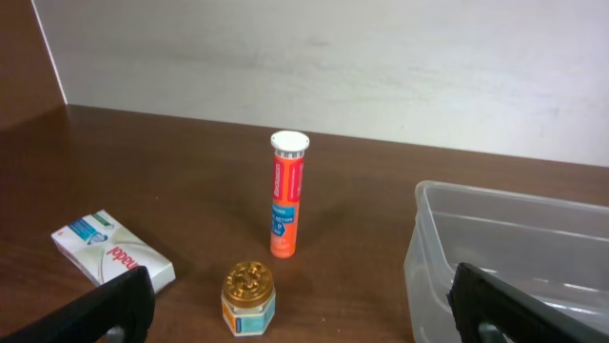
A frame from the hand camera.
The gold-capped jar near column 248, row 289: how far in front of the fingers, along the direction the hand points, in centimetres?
about 10.2 centimetres
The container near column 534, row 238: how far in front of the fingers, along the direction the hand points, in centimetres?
about 18.6 centimetres
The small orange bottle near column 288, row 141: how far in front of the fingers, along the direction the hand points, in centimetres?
about 19.1 centimetres
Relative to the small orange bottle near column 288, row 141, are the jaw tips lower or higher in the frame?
lower
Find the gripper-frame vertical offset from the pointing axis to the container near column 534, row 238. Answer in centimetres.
13.1 centimetres down
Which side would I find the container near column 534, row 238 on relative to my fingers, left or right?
right
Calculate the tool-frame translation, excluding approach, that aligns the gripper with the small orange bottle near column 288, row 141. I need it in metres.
0.015 metres to the left, 0.025 metres down
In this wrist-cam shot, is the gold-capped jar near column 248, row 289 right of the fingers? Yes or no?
no
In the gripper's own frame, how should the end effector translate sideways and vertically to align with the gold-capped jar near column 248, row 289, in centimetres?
4.3 centimetres to the left, 11.3 centimetres down
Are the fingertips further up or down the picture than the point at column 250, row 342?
up
